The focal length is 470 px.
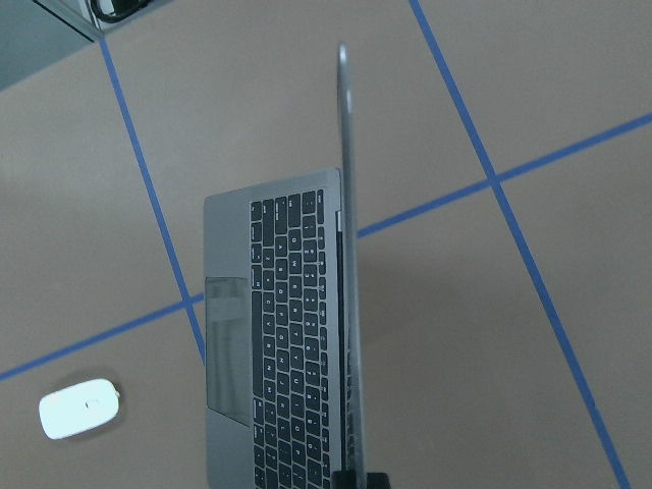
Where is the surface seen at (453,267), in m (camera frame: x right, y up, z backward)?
(0.144, -0.024, -0.534)

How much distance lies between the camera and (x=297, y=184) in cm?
29.4

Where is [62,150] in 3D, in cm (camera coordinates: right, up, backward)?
(-36.5, 13.4, -65.5)

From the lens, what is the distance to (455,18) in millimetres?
548

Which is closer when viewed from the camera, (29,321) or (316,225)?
(316,225)

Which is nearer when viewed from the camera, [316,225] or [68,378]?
[316,225]

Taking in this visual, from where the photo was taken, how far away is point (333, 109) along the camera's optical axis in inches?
22.62

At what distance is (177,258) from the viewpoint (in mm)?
608

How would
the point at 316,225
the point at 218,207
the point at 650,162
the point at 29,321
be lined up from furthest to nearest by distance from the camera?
the point at 29,321 → the point at 650,162 → the point at 218,207 → the point at 316,225

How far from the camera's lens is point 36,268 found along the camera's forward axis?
65.1 cm

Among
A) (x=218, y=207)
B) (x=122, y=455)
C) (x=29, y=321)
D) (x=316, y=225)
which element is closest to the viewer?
(x=316, y=225)

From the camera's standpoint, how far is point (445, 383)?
0.529 m

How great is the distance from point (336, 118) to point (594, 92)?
0.285 meters

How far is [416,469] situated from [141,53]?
2.065ft

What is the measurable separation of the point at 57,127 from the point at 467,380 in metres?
0.632

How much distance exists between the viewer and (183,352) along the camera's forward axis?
0.600 meters

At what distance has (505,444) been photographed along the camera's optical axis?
512 millimetres

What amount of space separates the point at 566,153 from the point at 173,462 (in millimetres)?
593

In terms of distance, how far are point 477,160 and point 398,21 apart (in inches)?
7.55

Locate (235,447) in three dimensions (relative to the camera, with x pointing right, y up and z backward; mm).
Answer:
(-64, -143, -335)

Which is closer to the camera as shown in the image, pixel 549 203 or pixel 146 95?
pixel 549 203

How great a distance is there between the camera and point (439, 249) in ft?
1.766

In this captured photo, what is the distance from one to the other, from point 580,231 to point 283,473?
40.1cm
